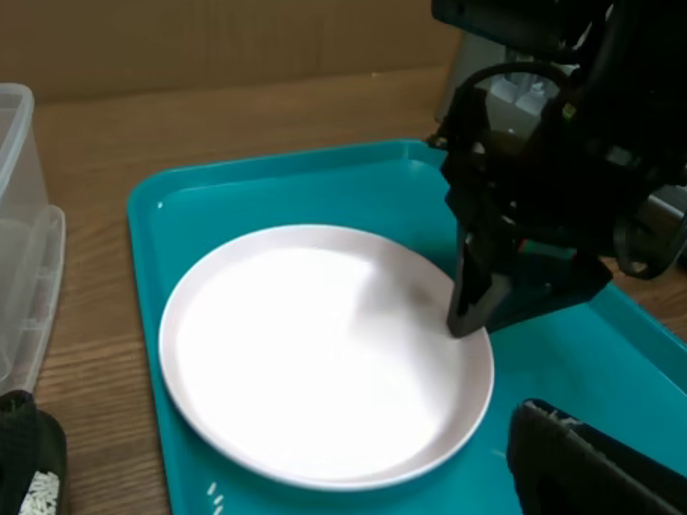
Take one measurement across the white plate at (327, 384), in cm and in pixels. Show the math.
True size ~ 18.2 cm
Opposite edges: (160, 358), (491, 358)
Size in pixels = 491 - 160 = 331 px
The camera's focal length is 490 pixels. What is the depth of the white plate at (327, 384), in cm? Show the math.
Distance = focal length * true size / size in pixels = 490 * 18.2 / 331 = 26.9 cm
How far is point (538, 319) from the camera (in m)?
0.318
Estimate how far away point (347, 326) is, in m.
0.302
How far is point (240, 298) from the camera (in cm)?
31.6
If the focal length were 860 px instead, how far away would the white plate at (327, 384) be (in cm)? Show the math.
Distance = focal length * true size / size in pixels = 860 * 18.2 / 331 = 47.3 cm
